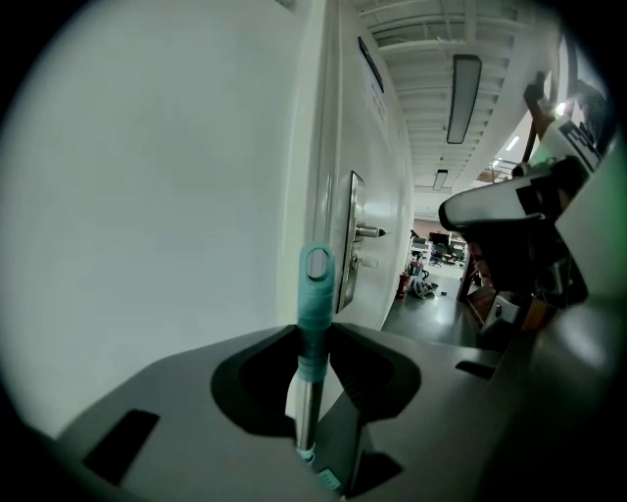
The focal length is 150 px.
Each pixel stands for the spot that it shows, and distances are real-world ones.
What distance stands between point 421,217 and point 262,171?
7.598 m

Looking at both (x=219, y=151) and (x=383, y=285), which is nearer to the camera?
(x=219, y=151)

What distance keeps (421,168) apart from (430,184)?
41.66 inches

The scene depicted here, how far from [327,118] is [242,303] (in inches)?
11.07

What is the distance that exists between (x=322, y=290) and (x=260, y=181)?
12.4cm

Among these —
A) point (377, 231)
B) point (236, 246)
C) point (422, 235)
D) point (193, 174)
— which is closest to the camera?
point (193, 174)

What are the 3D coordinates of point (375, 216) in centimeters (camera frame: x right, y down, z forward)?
(21.1, -12.0, 47.8)

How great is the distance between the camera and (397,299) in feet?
7.340

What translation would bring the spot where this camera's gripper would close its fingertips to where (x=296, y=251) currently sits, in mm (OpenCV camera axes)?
(-29, -53, 64)

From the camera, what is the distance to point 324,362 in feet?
0.312

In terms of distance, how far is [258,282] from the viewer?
0.525ft

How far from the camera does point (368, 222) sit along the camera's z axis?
429 mm

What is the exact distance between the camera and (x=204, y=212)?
103 mm

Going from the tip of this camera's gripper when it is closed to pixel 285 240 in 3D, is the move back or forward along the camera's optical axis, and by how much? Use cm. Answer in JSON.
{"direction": "forward", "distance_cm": 6.6}

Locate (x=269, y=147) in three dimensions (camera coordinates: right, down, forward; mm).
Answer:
(-48, -113, 138)

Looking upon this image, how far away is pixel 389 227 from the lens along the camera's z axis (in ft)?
2.334

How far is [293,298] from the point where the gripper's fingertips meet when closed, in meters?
0.084

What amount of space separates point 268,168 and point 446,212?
171mm

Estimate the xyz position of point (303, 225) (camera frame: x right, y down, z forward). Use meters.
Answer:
(-0.012, -0.029, 0.167)

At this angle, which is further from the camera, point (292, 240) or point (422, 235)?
point (422, 235)

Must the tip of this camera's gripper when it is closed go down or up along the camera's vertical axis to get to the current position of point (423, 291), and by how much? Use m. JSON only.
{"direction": "down", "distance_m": 0.689}

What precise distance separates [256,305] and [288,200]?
130 millimetres

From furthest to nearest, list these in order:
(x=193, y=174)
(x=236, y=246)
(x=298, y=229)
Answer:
(x=298, y=229), (x=236, y=246), (x=193, y=174)

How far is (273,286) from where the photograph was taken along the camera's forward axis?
0.588ft

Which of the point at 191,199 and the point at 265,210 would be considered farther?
the point at 265,210

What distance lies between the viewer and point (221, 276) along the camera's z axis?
0.125 meters

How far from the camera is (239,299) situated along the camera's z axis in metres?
0.144
